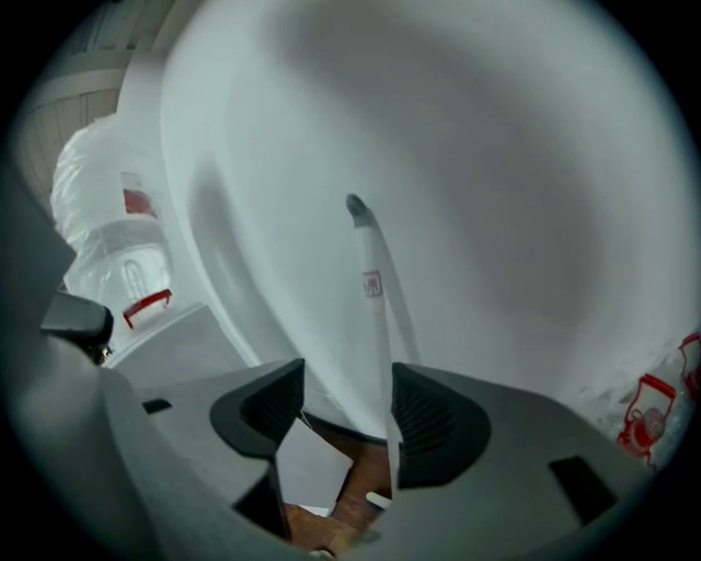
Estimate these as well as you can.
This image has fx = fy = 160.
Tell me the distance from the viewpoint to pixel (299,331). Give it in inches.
Depth: 14.3 inches.
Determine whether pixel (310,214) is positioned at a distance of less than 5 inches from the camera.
no
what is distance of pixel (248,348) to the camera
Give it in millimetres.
The camera is 620 millimetres from pixel (248,348).
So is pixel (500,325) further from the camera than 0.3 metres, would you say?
no
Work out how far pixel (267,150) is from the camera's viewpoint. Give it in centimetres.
Roughly 20.7 centimetres.
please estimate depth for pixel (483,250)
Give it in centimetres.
The camera is 15.0 centimetres from pixel (483,250).
